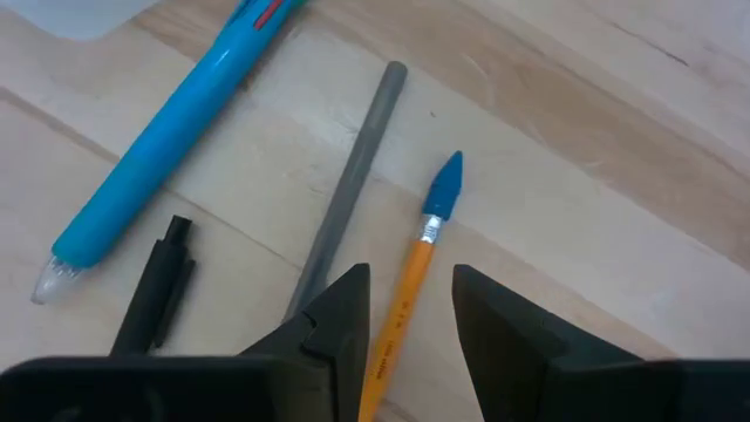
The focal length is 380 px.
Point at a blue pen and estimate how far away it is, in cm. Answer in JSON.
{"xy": [177, 130], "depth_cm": 12.6}
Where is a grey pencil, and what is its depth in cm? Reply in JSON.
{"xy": [349, 194], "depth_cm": 13.8}
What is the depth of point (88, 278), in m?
0.13
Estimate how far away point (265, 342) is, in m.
0.06
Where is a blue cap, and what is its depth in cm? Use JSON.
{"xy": [444, 188], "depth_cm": 13.8}
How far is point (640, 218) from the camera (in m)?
0.15
